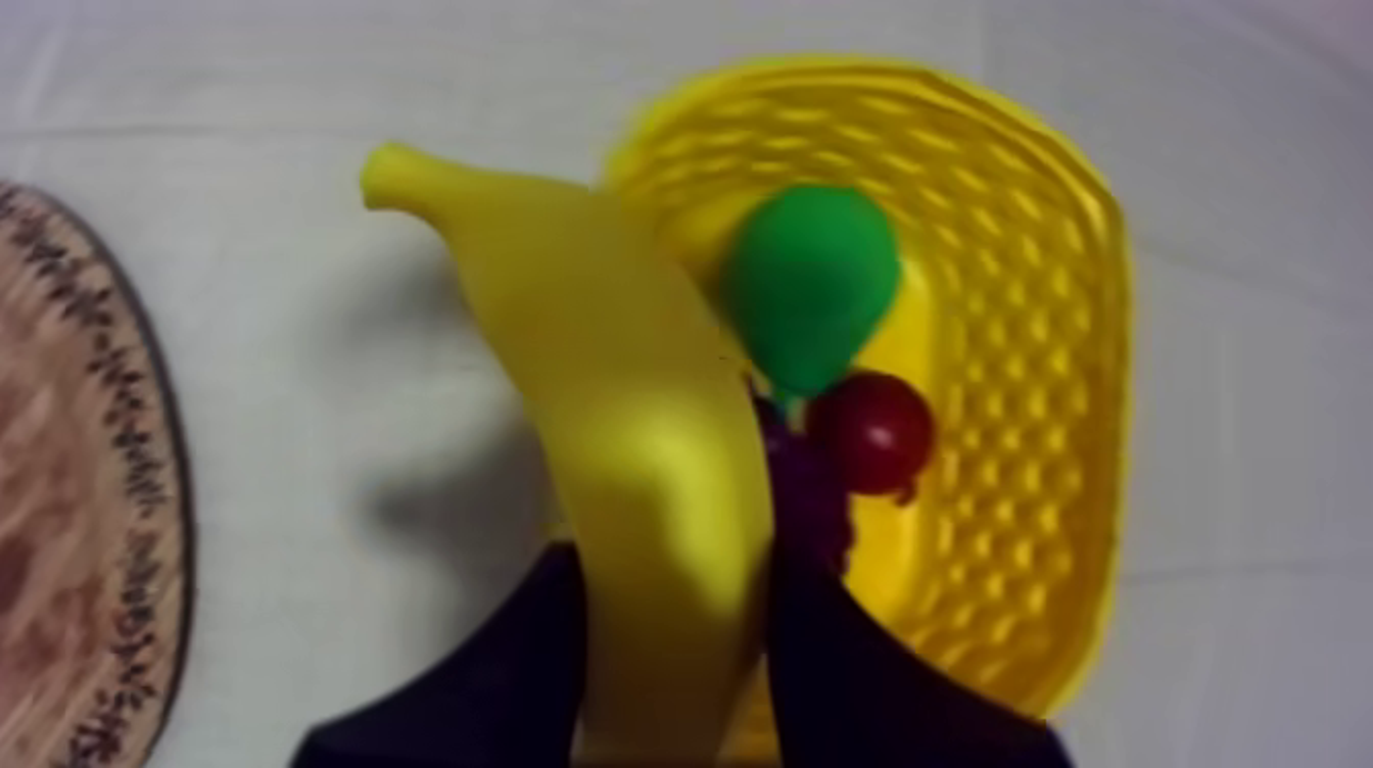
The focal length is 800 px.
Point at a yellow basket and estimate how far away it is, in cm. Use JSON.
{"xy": [979, 574], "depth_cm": 29.0}
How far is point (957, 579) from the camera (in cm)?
29.8
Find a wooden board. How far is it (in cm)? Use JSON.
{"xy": [92, 456], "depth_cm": 24.8}
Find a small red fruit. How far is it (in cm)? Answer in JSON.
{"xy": [869, 419], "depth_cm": 28.0}
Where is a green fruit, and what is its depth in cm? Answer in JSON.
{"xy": [812, 264], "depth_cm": 26.1}
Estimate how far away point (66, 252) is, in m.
0.246
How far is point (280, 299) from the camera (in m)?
0.276
